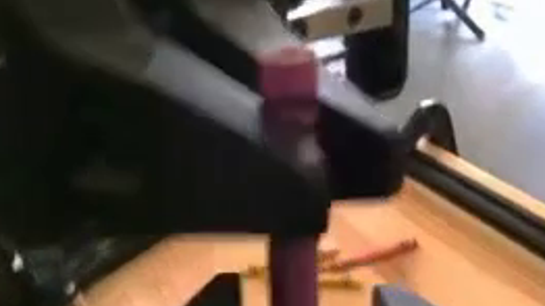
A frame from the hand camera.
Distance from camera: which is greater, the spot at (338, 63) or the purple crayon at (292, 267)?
The spot at (338, 63)
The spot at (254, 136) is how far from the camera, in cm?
9.8 cm
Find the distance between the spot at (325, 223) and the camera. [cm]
9.6 cm
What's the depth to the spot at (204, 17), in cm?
13.4 cm
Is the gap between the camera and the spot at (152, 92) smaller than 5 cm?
No
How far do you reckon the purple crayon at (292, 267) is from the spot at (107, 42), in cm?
5.1 cm
